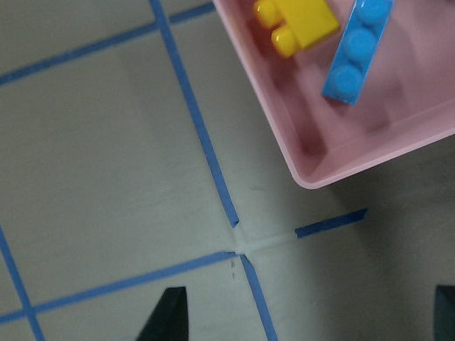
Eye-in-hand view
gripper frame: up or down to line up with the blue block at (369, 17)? up
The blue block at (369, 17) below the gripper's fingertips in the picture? no
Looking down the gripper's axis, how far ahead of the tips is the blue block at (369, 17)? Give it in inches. 7.0 inches
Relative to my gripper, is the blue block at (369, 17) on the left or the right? right
